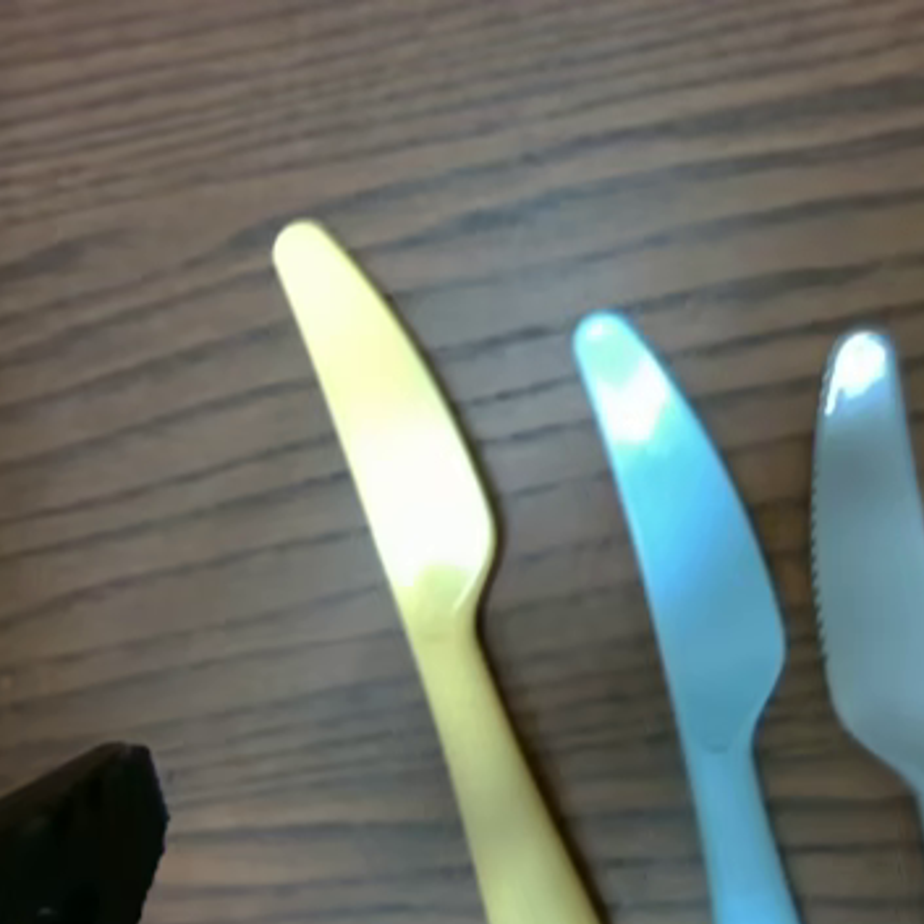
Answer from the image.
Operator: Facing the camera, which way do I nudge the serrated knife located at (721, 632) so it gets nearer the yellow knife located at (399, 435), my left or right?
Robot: right
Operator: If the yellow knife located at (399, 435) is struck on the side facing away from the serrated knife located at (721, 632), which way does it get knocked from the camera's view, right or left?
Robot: right
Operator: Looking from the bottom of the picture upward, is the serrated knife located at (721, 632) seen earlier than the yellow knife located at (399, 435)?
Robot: yes
